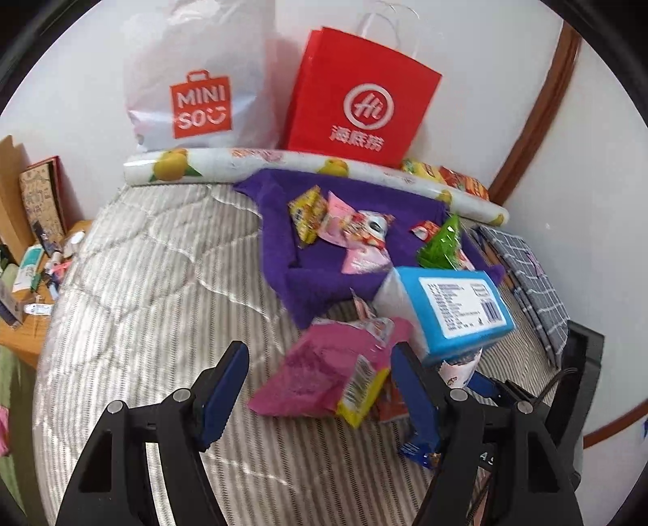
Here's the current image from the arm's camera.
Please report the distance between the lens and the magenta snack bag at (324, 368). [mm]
By my estimate, the magenta snack bag at (324, 368) is 155 millimeters from the camera.
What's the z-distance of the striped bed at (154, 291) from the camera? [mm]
The estimated depth of the striped bed at (154, 291) from the camera is 203 millimeters.
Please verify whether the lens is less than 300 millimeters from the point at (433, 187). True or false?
false
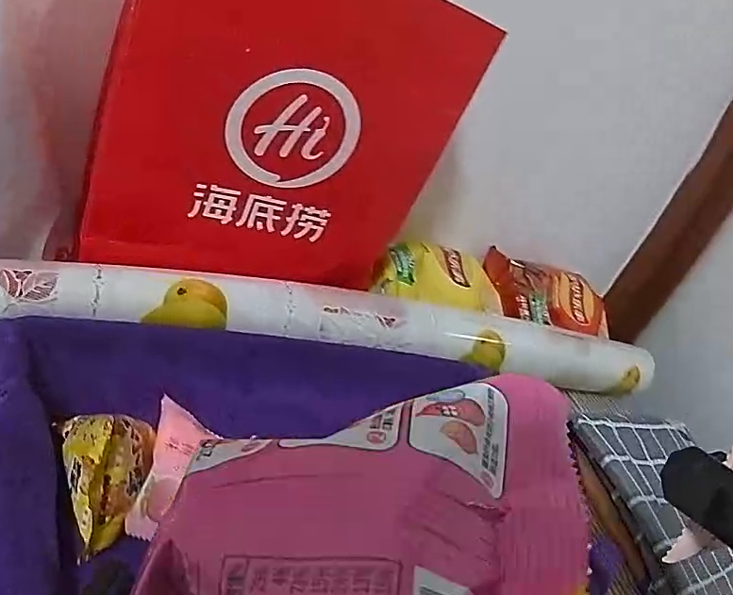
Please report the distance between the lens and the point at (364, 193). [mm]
By my estimate, the point at (364, 193) is 403 millimeters from the camera.
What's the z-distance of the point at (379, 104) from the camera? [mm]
The estimated depth of the point at (379, 104) from the camera is 361 millimeters.
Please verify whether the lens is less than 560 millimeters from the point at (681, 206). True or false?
false
